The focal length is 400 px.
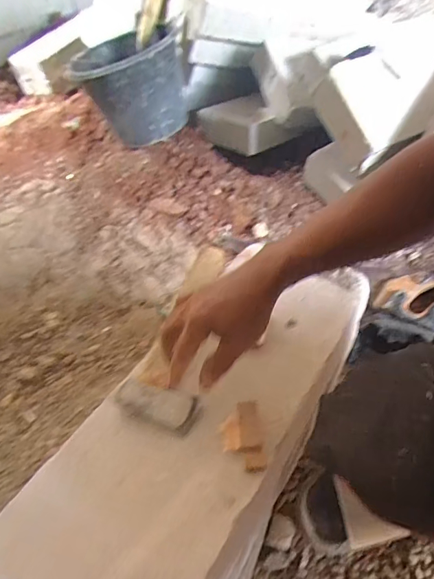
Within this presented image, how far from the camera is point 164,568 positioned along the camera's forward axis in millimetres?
320

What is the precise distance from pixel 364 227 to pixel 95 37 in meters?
1.33

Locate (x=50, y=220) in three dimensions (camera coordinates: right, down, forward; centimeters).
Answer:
(-41.9, -17.2, 102.5)

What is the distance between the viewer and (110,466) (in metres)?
0.38

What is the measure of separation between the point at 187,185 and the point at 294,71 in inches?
14.61

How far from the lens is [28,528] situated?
0.35 m

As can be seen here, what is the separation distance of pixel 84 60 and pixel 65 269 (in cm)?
48.2

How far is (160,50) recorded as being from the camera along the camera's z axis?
0.89m

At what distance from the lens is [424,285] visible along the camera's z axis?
795 mm

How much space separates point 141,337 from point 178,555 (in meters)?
0.51

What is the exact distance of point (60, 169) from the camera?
120.5cm

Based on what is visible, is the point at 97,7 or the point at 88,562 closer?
the point at 88,562

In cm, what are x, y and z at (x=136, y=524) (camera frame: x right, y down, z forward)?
(-7.2, 20.9, 34.3)

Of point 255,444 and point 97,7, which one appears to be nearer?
point 255,444

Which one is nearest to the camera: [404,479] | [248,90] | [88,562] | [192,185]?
[404,479]

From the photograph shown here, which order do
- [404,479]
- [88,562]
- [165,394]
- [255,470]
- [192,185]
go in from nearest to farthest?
[404,479] < [88,562] < [255,470] < [165,394] < [192,185]

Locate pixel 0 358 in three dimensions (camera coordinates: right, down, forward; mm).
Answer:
(-430, 139, 787)

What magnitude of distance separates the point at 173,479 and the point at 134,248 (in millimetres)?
649

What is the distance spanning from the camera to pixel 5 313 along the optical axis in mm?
890

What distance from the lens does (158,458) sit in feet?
1.27

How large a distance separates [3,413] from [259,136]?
86.1 cm

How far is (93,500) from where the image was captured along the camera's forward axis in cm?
35.7

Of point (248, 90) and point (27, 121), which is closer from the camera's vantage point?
point (248, 90)
